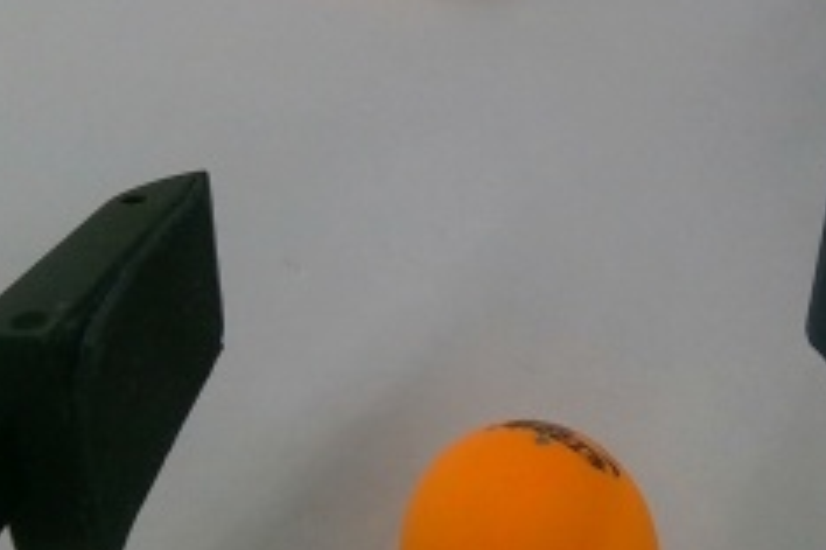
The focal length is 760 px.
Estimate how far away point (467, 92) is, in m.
0.218
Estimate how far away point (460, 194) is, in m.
0.194
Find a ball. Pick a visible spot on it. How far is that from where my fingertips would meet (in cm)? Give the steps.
Where the fingertips would meet: pixel (505, 220), depth ≈ 11.2 cm
Ball: pixel (526, 530), depth ≈ 10.7 cm
Ahead = object depth - fingertip depth = 10.7 - 11.2 = -0.5 cm
Right of the fingertips ≈ 0.3 cm
Down from the fingertips ≈ 4.4 cm
Distance = √(ahead² + right² + down²) = √((-0.5)² + 0.3² + 4.4²) = 4.4 cm
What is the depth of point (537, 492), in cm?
10.9
